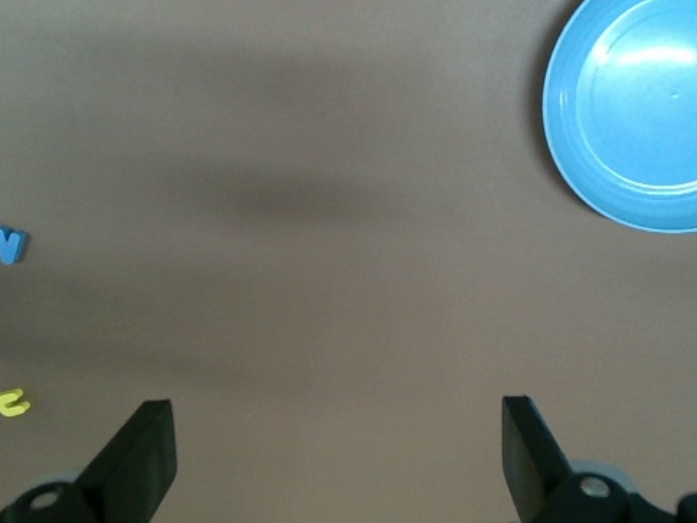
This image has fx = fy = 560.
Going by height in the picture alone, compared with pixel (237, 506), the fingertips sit higher.
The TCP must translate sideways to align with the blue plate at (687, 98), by 0.236 metres right.
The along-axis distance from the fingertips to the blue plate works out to 0.244 metres.
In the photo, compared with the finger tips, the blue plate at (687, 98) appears higher.
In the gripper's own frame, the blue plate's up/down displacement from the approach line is 0.106 metres up.
